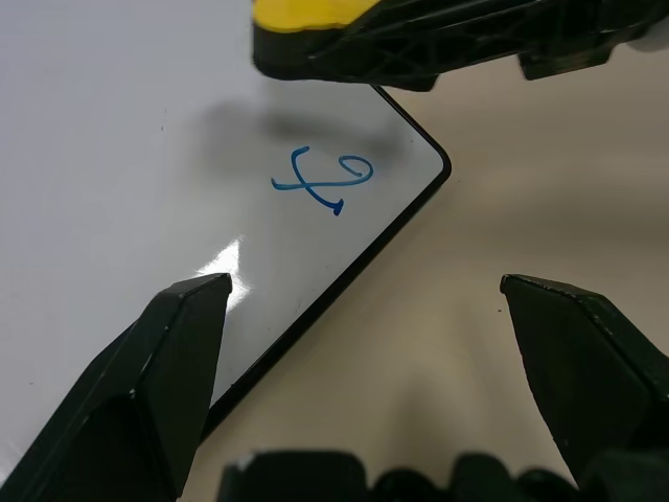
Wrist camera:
Work out how far the blue squiggle seen at [321, 182] is from the camera's viewpoint. Report lengths in inches.

6.5 inches.

From where the camera is, is the spot at pixel [406, 480] the more distant one compared to the spot at pixel [253, 250]? Write 1 for yes and 0 for no.

0

Determine the distance from the blue squiggle seen at [321, 182] to the spot at pixel [469, 56]. Report lengths in inches.

2.8 inches.

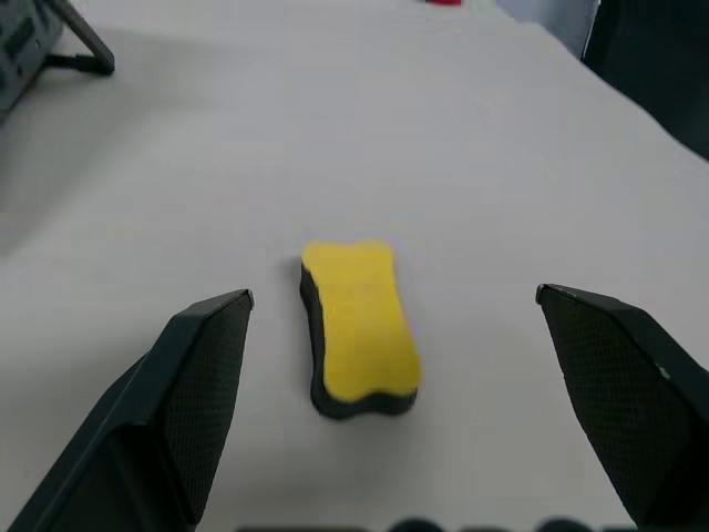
Work out how far the white housing seen at [20, 47] is from the camera's viewpoint. Report lengths in inches.

8.6 inches.

From where the camera is, is the spot at pixel [99, 63] the more distant one compared to the spot at pixel [105, 149]? Write 1 for yes and 0 for no.

1

Determine the distance from the white housing seen at [20, 47] to the spot at pixel [155, 388]. Report lengths in inches.

9.6 inches.

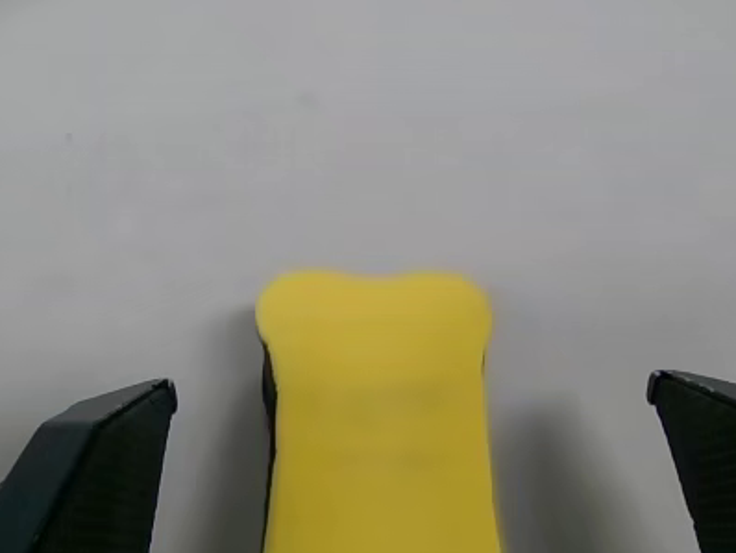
Work out how far the spot at pixel [372, 426] is from the camera's viewpoint. Report lengths in inches.

4.2 inches.

From where the camera is, is the yellow eraser seen at [383, 524] the more distant one compared to the spot at pixel [119, 206]? Write 1 for yes and 0 for no.

0

Determine the distance from the spot at pixel [372, 426] to the yellow eraser seen at [383, 524]. Report lengths in inches.

0.6 inches.

